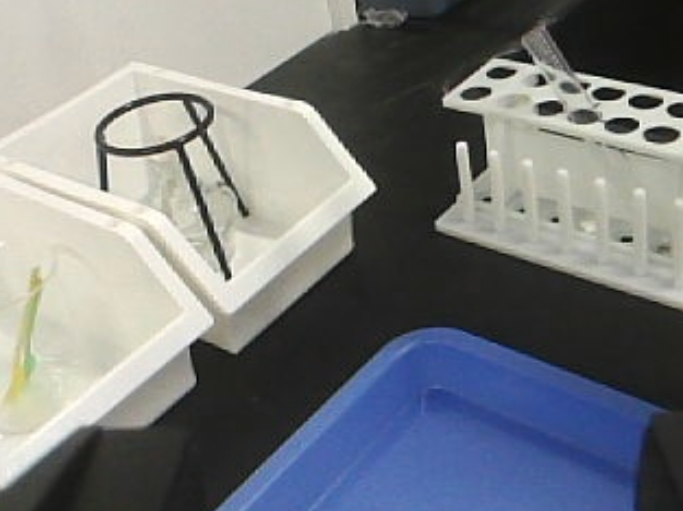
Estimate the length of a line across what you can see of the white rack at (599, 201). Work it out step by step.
True size ~ 13.7 cm
Edges: (582, 276), (628, 83)
Apparent size = sqrt((628 - 582)**2 + (276 - 83)**2) = 198 px
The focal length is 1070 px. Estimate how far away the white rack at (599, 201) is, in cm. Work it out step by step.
Depth = focal length * true size / apparent size = 1070 * 13.7 / 198 = 74.0 cm
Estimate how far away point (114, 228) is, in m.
0.65
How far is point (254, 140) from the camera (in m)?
0.79
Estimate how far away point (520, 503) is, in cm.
57.8
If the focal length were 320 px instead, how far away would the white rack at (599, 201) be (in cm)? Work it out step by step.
Depth = focal length * true size / apparent size = 320 * 13.7 / 198 = 22.1 cm
